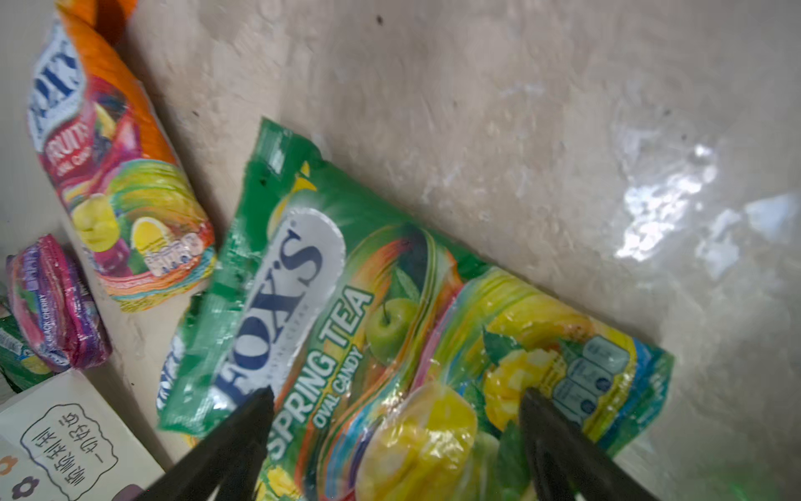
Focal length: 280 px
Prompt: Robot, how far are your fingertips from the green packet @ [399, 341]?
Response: Around 2.0 centimetres

